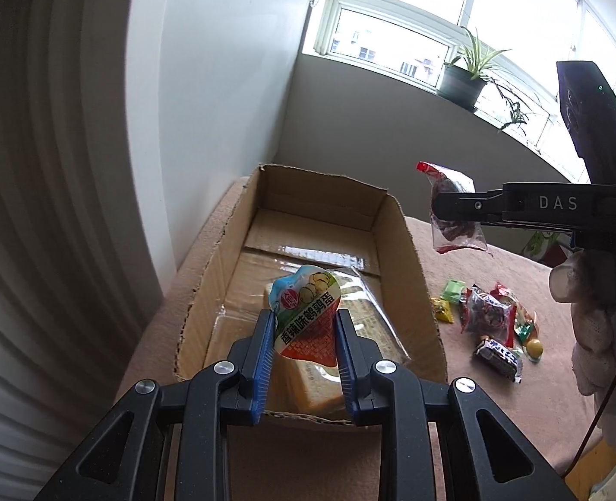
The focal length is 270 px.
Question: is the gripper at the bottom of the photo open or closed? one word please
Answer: closed

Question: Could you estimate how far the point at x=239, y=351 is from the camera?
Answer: 87 millimeters

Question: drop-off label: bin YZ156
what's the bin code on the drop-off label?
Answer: YZ156

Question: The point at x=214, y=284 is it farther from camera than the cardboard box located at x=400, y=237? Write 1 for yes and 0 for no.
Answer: 0

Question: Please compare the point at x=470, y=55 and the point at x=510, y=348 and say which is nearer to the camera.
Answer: the point at x=510, y=348

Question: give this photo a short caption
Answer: robot grippers handling packaged snacks

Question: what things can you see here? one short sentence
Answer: there's a cardboard box, some wrapped snacks, black robot grippers, a potted plant and a window.

